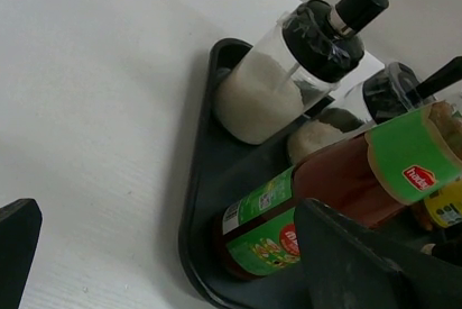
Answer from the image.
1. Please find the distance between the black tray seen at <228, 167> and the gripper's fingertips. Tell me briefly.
approx 196 millimetres
